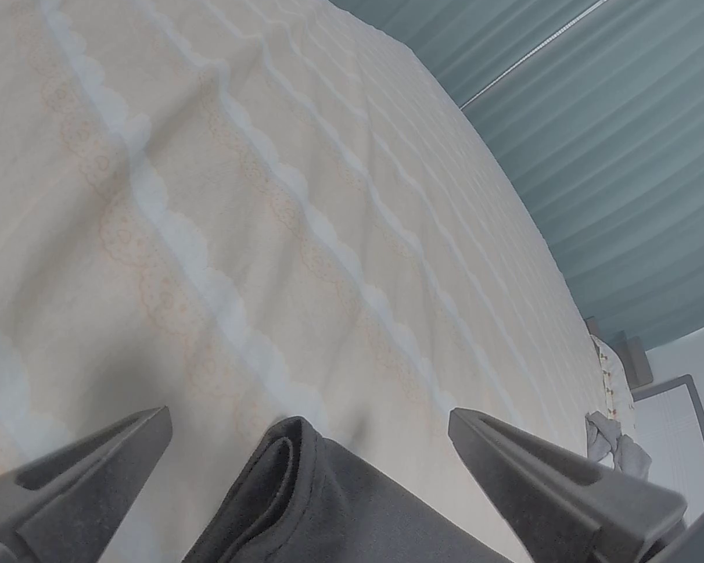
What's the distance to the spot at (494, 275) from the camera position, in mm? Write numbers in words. Three hundred sixty-four millimetres.
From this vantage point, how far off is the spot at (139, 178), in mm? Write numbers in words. Ninety-five millimetres.
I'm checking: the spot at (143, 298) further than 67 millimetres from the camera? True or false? True.
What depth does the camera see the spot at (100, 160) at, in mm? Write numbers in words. Eighty-four millimetres.
